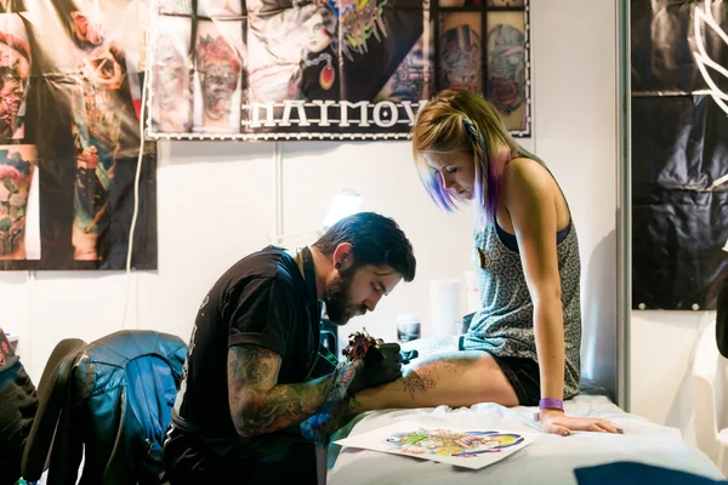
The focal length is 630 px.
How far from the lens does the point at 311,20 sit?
8.29ft

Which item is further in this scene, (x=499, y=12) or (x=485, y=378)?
(x=499, y=12)

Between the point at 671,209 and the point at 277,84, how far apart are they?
1560mm

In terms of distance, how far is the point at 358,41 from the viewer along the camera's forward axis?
252 centimetres

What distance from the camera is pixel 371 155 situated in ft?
8.47

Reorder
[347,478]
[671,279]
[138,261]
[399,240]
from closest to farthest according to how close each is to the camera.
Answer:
[347,478], [399,240], [671,279], [138,261]

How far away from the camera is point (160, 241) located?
263 centimetres

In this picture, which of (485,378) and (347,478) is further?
(485,378)

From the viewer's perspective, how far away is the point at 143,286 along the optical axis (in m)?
2.63

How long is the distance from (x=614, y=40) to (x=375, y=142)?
102cm

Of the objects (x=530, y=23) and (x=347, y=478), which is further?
(x=530, y=23)

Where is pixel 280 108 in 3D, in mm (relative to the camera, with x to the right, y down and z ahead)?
(-335, -540, 2537)

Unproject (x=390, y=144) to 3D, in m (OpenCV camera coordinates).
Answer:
(0.11, -0.40, 2.58)

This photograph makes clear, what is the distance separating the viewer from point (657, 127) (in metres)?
2.22

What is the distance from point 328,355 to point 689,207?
142 centimetres

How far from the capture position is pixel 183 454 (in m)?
1.36

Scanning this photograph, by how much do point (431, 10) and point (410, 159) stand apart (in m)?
0.60

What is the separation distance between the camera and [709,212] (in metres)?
2.22

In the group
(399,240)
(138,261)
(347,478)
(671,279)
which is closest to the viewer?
(347,478)

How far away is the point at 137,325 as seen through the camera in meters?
2.64

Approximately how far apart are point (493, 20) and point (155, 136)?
143cm

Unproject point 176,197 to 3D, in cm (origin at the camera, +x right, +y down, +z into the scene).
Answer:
(-78, -19, 263)

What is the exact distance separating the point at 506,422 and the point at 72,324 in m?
2.01
